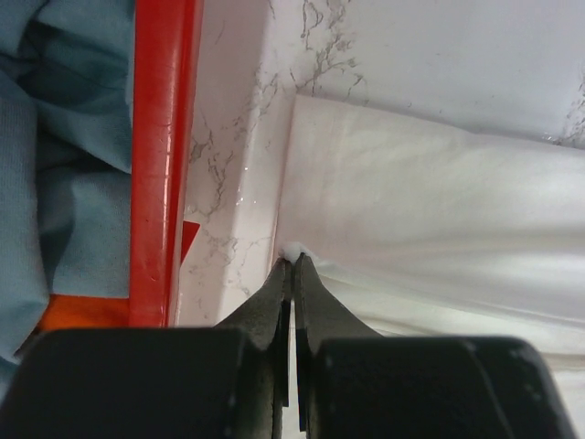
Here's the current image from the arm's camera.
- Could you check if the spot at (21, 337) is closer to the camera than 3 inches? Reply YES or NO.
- NO
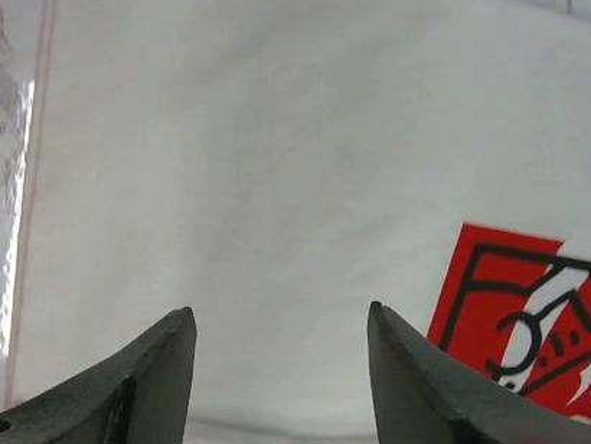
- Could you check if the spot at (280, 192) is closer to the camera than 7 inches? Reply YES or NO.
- NO
